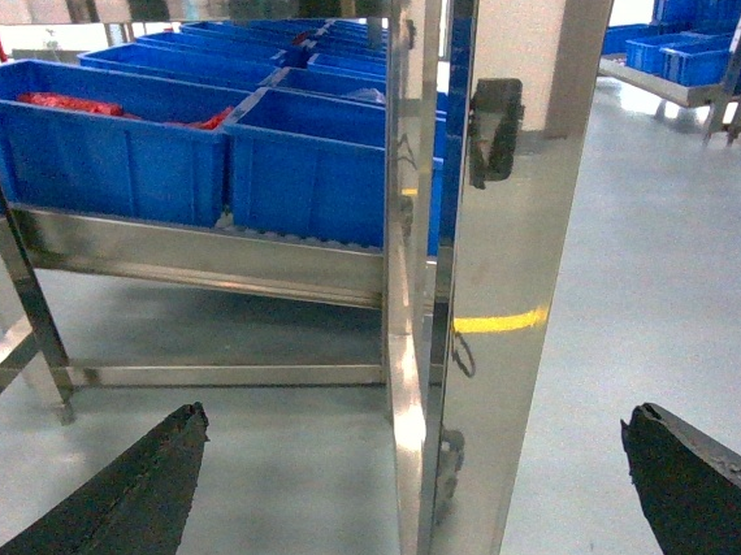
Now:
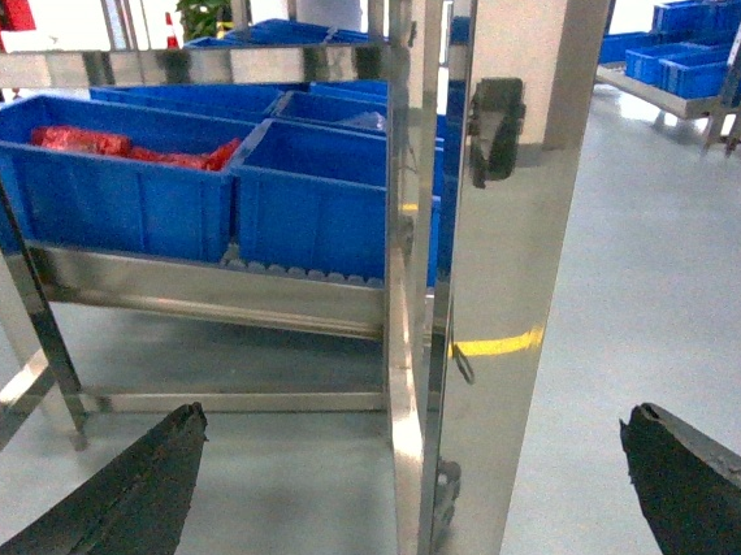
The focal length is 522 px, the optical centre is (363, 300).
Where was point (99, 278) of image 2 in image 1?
[86, 244]
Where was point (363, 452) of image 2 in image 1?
[361, 427]
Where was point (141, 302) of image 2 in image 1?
[130, 269]
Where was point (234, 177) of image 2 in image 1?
[228, 136]
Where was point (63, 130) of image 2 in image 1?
[51, 97]
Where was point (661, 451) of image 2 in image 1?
on the gripper
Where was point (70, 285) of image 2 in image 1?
[56, 250]
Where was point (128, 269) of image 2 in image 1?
[116, 234]
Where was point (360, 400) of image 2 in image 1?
[359, 373]
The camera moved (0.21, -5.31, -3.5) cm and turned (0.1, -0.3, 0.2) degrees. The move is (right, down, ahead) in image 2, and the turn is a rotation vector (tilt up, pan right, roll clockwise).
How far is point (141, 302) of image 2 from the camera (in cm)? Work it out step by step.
Match in image 1: (130, 269)
Lens distortion: small
With the camera's turn undone = (130, 269) rotated by (-0.1, 0.3, -0.2) degrees = (133, 271)
Shift in y = 271 - 302 = -31 px
Pixels from centre = 271 - 300 = -29 px
Depth = (focal length * move down - pixels from centre * move ahead) / shift = (522 * (-5.31) - (-29) * (-3.5)) / (-31) = (-2771.82 - 101.5) / (-31) = -2873.32 / (-31) = 92.7 cm
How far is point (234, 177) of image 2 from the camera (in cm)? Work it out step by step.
Match in image 1: (228, 136)
Lens distortion: small
With the camera's turn undone = (228, 136) rotated by (-0.1, 0.3, -0.2) degrees = (230, 138)
Shift in y = 138 - 177 = -39 px
Pixels from centre = 138 - 300 = -162 px
Depth = (focal length * move down - pixels from centre * move ahead) / shift = (522 * (-5.31) - (-162) * (-3.5)) / (-39) = (-2771.82 - 567) / (-39) = -3338.82 / (-39) = 85.6 cm
